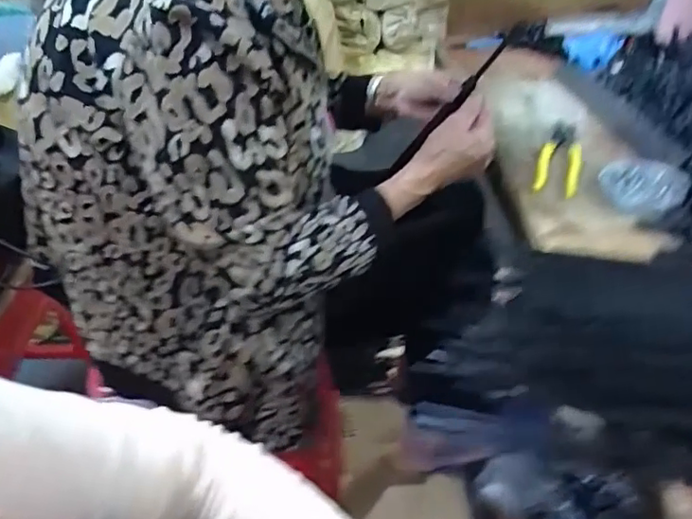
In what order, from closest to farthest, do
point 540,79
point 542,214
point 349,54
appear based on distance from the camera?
point 542,214 < point 540,79 < point 349,54

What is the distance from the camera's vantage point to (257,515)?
334 mm

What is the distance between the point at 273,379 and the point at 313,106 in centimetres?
32.1

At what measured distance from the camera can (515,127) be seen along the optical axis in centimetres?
76.9

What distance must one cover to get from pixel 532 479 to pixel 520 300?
48.8cm

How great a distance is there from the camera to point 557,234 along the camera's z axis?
60.2cm

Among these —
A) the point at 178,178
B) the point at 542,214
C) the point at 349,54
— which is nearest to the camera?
the point at 178,178

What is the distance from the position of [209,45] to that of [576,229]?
39.2 centimetres

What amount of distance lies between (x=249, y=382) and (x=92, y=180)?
0.293m

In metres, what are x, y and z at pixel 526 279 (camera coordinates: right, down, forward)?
(0.181, 0.020, 0.598)

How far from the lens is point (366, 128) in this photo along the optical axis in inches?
35.16

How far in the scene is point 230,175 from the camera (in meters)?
0.538

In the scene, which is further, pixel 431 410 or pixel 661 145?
pixel 661 145

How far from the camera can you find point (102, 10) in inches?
19.93

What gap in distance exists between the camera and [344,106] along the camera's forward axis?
2.911ft

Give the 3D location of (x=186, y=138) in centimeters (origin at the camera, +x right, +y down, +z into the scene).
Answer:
(-13.8, -10.5, 50.7)

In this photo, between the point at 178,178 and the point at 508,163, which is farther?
the point at 508,163

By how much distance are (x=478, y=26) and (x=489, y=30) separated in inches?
0.98

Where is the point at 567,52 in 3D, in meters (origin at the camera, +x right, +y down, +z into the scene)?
(0.350, -0.327, 0.934)

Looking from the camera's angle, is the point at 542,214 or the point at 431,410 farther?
the point at 542,214

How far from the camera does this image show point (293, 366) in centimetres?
70.3

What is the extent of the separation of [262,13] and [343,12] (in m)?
1.827

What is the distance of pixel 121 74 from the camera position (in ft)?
1.680
